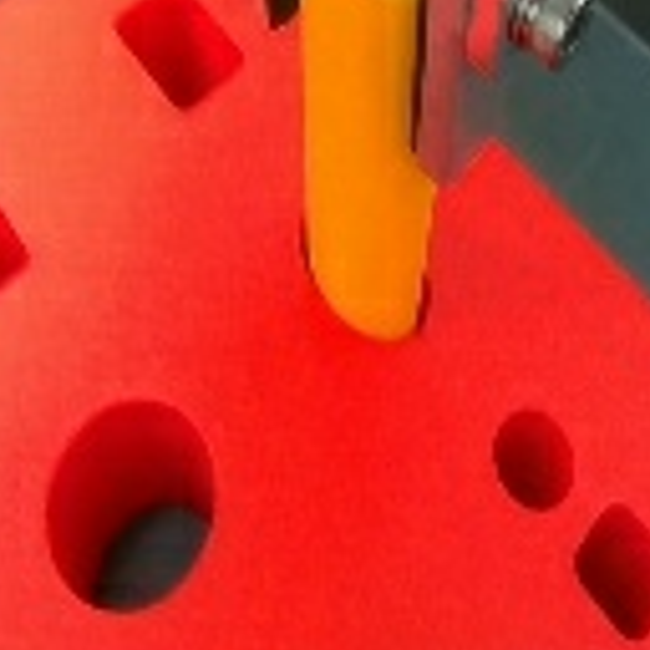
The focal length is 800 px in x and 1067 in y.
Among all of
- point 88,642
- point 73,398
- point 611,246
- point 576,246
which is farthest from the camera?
point 611,246

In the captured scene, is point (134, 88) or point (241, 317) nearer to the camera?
point (241, 317)

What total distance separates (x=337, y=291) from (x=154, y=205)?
52 millimetres

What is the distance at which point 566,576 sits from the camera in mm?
166

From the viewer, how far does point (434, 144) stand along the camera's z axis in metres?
0.130

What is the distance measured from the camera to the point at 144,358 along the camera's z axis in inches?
7.11

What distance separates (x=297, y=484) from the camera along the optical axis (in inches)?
6.69

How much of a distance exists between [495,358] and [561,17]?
88mm

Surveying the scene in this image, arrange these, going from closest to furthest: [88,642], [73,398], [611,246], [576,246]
[88,642] → [73,398] → [576,246] → [611,246]

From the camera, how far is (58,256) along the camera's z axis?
0.190m

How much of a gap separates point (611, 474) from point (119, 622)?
10.5 cm

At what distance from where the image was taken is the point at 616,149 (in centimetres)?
27.4

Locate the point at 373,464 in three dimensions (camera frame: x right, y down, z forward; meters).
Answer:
(0.010, 0.022, 0.172)

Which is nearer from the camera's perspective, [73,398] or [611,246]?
[73,398]

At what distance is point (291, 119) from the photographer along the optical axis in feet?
0.681

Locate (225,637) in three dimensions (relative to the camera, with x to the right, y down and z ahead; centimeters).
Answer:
(-1.9, 4.4, 15.7)

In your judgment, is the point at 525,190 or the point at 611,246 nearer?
the point at 525,190

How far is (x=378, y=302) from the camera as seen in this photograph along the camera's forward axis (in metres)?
0.173

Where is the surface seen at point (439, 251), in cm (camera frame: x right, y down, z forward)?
(2.8, -1.4, 19.5)

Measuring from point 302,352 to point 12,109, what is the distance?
9.4 cm

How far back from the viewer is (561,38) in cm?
10.6

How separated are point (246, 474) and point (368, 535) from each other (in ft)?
0.089

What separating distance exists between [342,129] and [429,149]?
0.74 inches
